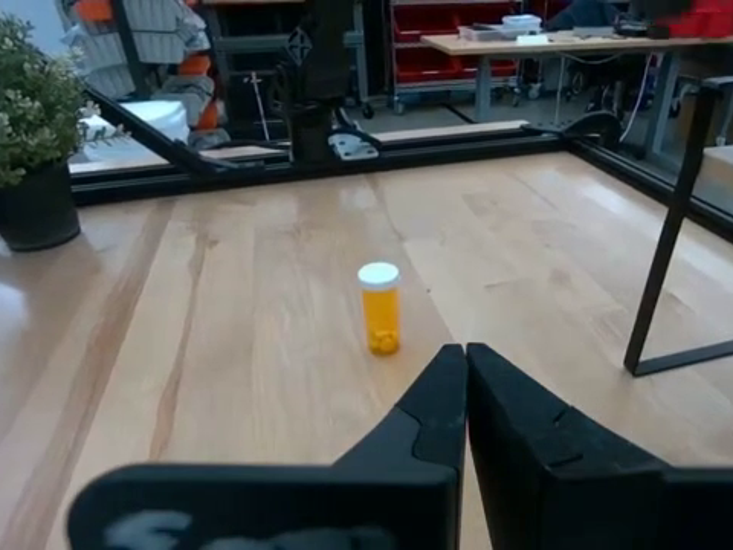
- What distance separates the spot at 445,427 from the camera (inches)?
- The camera depth at the spot at 445,427 is 2.6 in.
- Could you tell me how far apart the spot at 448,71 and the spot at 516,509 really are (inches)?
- distance from the spot at 448,71 to the spot at 516,509 is roughly 186.2 in
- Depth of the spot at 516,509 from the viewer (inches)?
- From where the picture was taken, the spot at 516,509 is about 2.7 in away.
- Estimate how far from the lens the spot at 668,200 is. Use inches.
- The distance from the camera to the spot at 668,200 is 20.1 in.
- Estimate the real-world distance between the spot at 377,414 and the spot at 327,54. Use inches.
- The estimated distance from the spot at 327,54 to the spot at 377,414 is 17.0 in.
